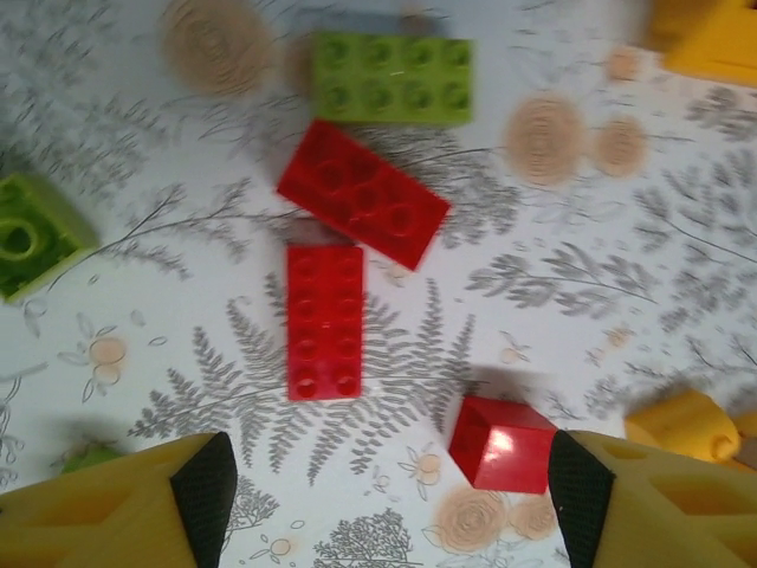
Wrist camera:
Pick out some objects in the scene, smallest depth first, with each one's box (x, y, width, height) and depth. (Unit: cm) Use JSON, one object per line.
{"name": "green toy brick", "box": [0, 174, 98, 128], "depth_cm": 15.5}
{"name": "green toy brick", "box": [313, 32, 160, 93], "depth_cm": 17.2}
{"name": "red toy brick", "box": [277, 121, 172, 149], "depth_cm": 17.8}
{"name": "yellow toy brick", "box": [645, 0, 112, 86], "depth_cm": 18.2}
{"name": "red toy brick", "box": [287, 246, 77, 154], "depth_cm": 18.3}
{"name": "red toy brick", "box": [449, 396, 108, 97], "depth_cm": 20.0}
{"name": "yellow toy brick", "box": [625, 389, 115, 73], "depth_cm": 23.9}

